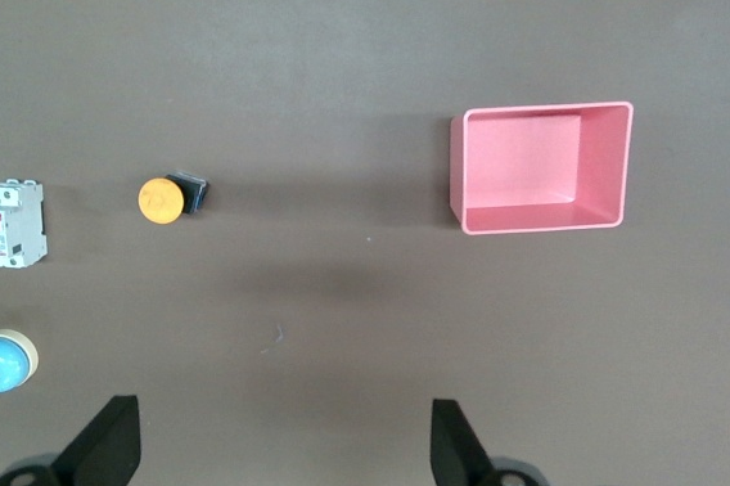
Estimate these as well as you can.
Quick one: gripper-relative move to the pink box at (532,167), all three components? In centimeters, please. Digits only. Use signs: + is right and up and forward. (22.3, 8.4, 34.1)
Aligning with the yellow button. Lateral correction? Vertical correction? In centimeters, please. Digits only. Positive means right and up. (-12.3, 5.6)
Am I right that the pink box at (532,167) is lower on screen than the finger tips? no
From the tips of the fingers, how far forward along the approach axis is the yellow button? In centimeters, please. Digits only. 26.5
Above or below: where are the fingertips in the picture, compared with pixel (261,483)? above
